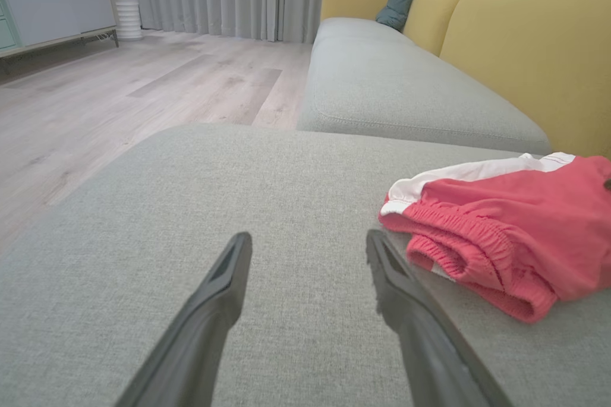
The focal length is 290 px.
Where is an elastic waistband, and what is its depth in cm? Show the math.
Location: (462, 243)
Edge pixels: (464, 285), (499, 222)
Size in pixels = sqrt((499 - 464)**2 + (285 - 222)**2) = 72 px
Actual size ~ 4.7 cm
Depth = focal length * actual size / size in pixels = 290 * 4.7 / 72 = 18.9 cm
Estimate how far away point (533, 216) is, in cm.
20.0
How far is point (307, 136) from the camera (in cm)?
42.7
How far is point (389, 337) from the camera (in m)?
0.184
